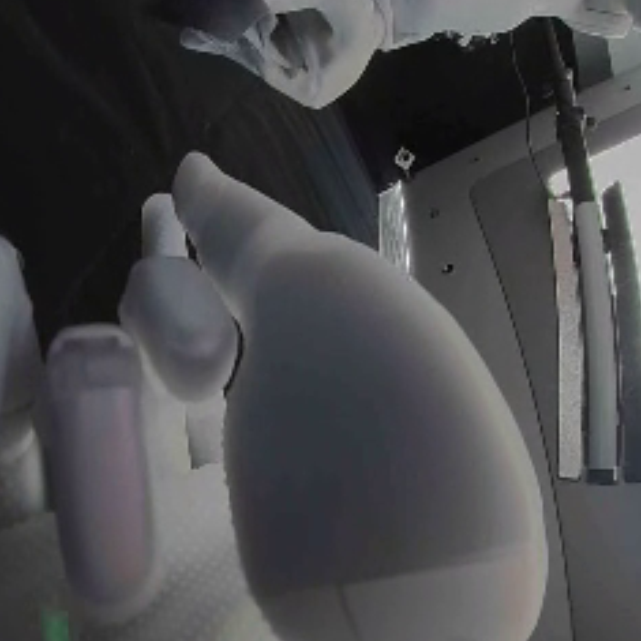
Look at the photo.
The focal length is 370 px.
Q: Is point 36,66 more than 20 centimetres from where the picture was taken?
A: yep
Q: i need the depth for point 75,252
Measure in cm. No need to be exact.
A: 57 centimetres
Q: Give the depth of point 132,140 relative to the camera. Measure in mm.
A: 757 millimetres
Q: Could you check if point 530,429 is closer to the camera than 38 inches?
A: nope
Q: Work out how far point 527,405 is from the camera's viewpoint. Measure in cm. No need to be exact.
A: 153 centimetres
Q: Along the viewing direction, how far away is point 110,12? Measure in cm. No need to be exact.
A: 74 centimetres
